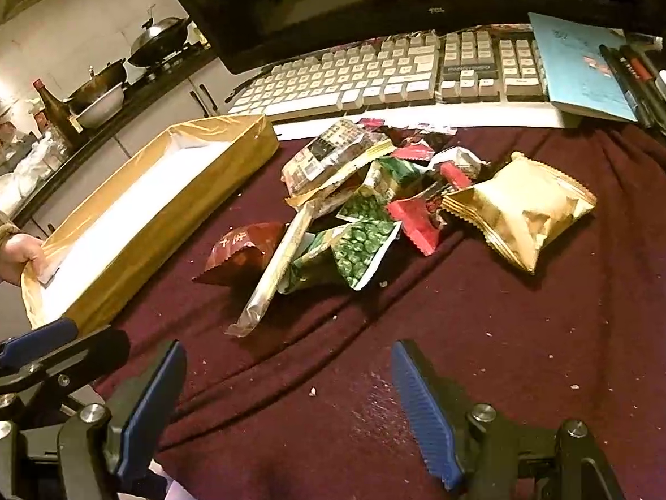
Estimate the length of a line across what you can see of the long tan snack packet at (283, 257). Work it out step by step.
Actual size ≈ 10.2 cm
Endpoints: (236, 336), (319, 200)
Size in the image = sqrt((319 - 236)^2 + (336 - 200)^2) = 159 px
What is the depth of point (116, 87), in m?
1.000
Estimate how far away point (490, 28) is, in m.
0.285
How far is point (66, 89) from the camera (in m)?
1.216
